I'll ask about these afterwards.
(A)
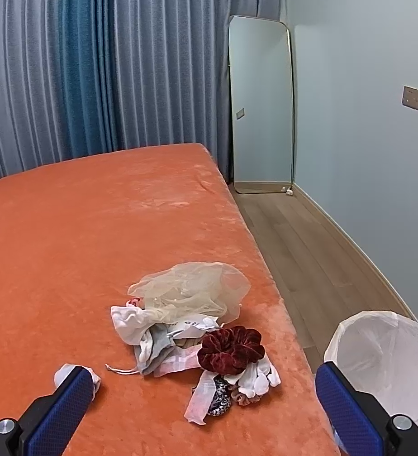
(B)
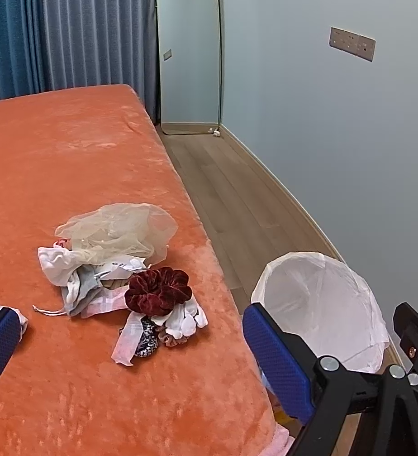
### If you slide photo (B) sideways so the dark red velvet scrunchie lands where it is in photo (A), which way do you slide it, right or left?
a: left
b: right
b

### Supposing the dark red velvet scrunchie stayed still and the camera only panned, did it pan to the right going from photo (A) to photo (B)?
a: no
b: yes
b

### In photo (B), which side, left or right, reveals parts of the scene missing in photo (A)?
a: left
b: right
b

